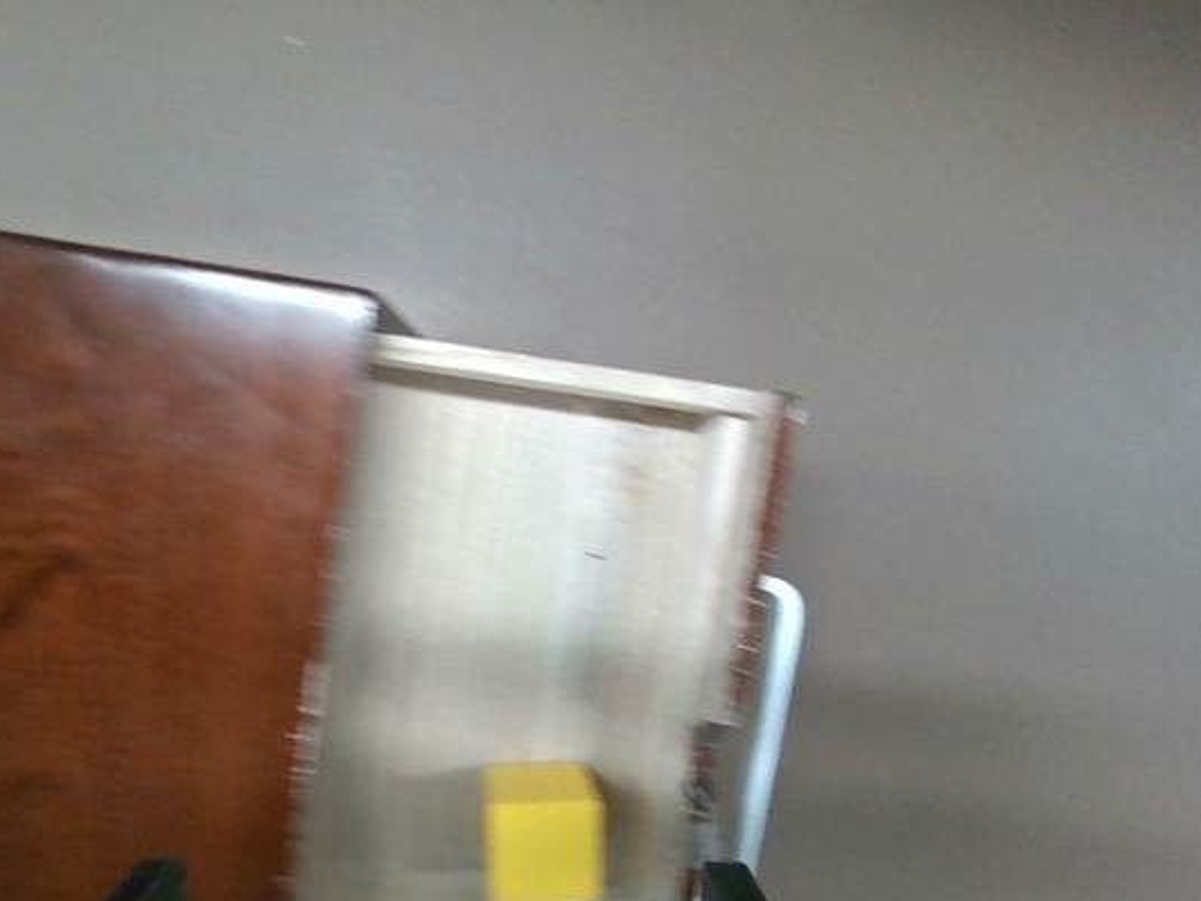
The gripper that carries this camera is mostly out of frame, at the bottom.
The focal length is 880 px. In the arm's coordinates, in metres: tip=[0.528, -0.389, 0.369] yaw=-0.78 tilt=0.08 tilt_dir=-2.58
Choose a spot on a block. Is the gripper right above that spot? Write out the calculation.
Block: pixel (545, 832)
Where the gripper would land: (490, 592)
Error right in the picture ≈ 0.024 m
Error up in the picture ≈ -0.100 m
Picture right, in the arm's axes = (cos(yaw), sin(yaw)) = (cos(-0.78), sin(-0.78)) = (0.711, -0.703)
Picture up, in the arm's axes = (-sin(yaw), cos(yaw)) = (0.703, 0.711)
Move = error right × picture right + error up × picture up = 0.024 × (0.711, -0.703) + (-0.100) × (0.703, 0.711) = (-0.053, -0.088) m
New position = tip + move = (0.528, -0.389) + (-0.053, -0.088) = (0.475, -0.477) m
Distance to move = √((-0.053)² + (-0.088)²) = 0.103 m
Lined up (within 0.02 m)? 0.103 ≥ 0.02, so no
